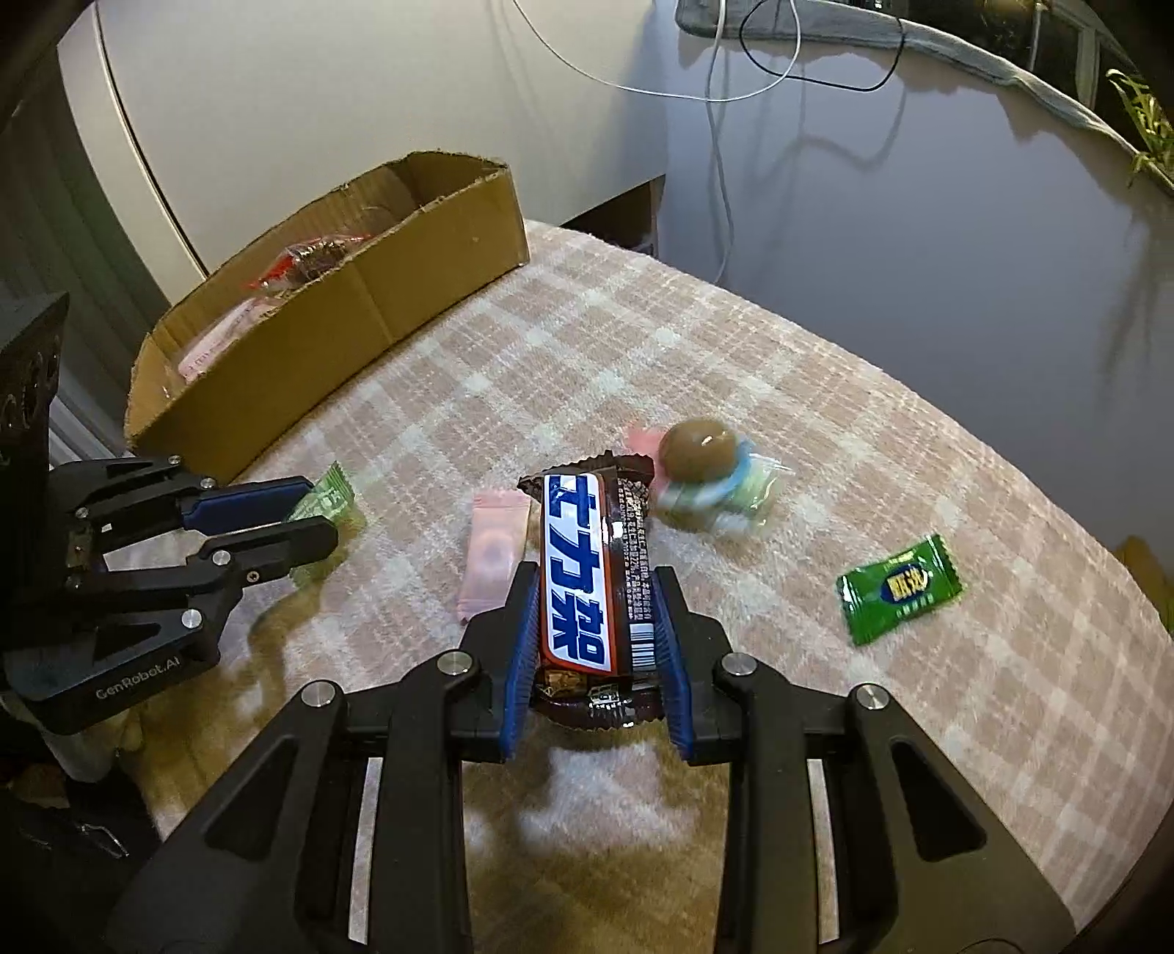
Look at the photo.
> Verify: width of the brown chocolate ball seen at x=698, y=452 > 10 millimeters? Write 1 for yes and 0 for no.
1
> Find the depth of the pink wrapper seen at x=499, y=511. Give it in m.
0.160 meters.
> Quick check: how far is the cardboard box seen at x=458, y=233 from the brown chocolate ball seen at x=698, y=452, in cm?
About 16.8 centimeters.
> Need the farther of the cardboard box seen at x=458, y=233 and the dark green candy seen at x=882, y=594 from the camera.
The cardboard box, it's more distant.
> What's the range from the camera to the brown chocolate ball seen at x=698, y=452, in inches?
About 5.6 inches from the camera.
